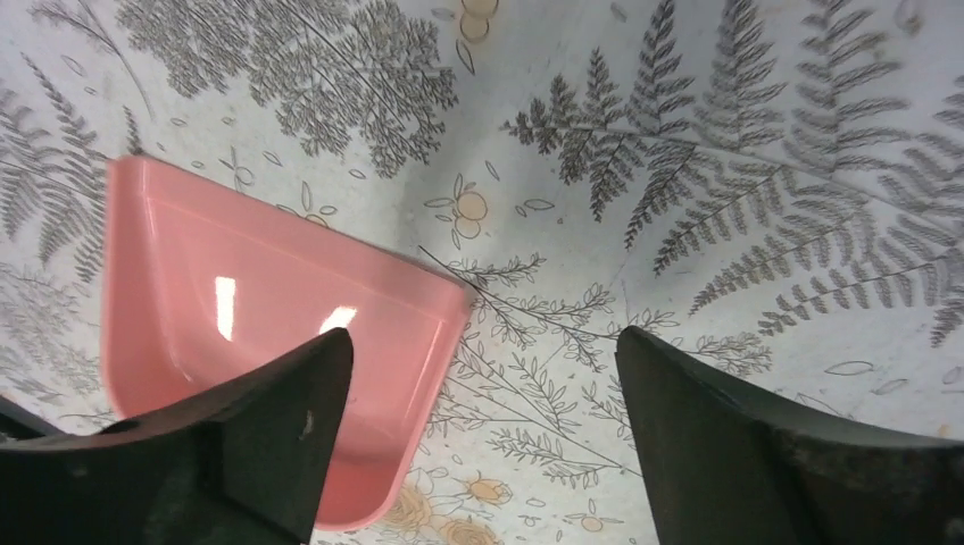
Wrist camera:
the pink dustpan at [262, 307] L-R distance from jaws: Left: 9.3 cm.
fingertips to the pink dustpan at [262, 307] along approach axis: 4.0 cm.
